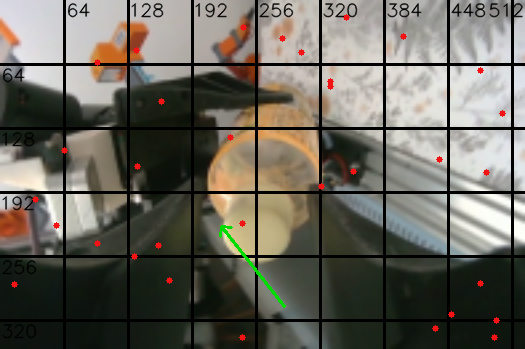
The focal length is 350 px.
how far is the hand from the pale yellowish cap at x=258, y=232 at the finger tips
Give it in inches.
0.7 inches

